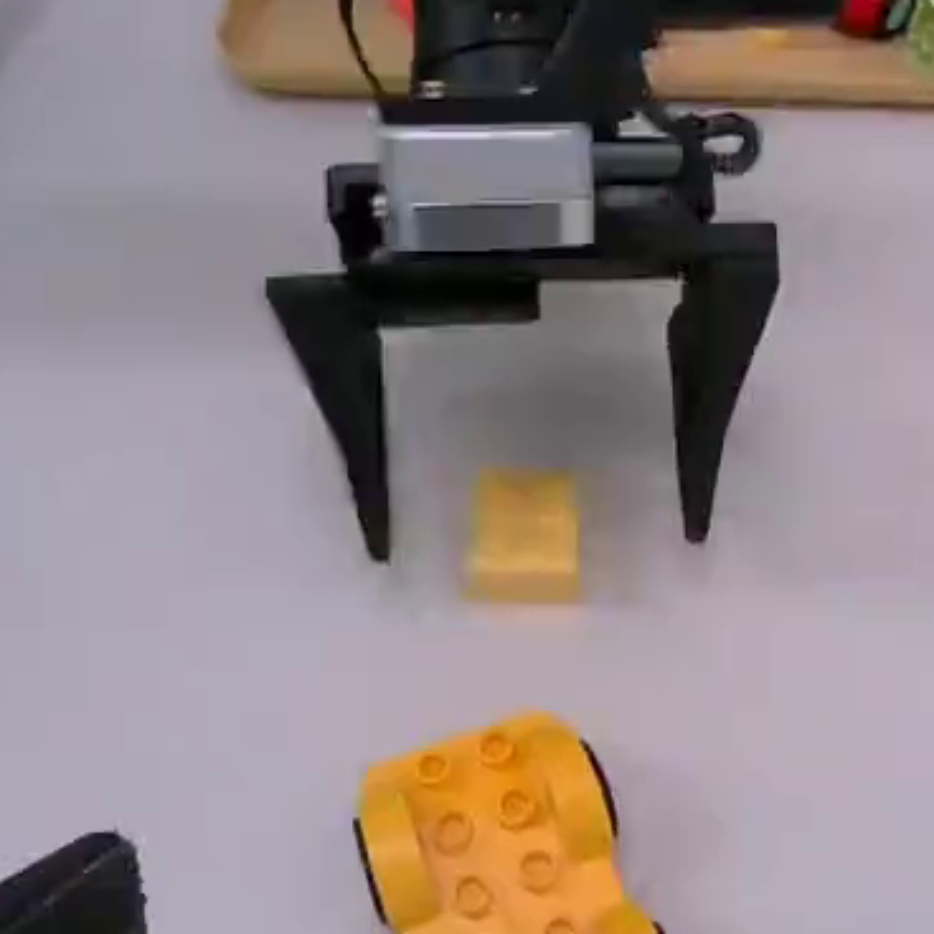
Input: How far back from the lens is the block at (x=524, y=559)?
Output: 0.288 m.
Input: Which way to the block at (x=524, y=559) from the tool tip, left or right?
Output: Left.
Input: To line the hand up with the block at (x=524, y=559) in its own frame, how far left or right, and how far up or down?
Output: 0.028 m to the left, 0.063 m down.
